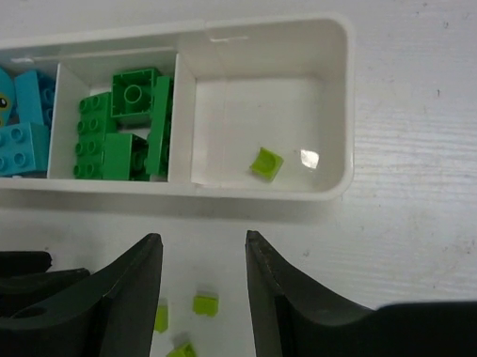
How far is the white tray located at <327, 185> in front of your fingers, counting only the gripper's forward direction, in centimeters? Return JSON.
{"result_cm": 4.6}
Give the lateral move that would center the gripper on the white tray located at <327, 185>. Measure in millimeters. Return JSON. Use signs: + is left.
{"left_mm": -64}
